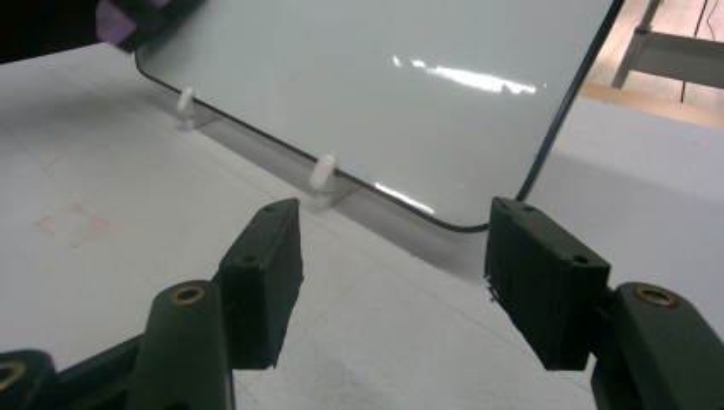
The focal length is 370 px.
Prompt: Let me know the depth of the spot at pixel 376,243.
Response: Around 226 millimetres.

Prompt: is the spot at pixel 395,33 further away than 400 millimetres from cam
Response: no

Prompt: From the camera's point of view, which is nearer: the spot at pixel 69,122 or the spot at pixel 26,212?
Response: The spot at pixel 26,212 is in front.

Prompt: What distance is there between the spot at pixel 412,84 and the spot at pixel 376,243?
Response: Around 96 millimetres, point to point.

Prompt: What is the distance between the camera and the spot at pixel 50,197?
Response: The camera is 262 millimetres from the spot at pixel 50,197.

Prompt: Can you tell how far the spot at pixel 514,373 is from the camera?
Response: The spot at pixel 514,373 sits about 166 millimetres away.

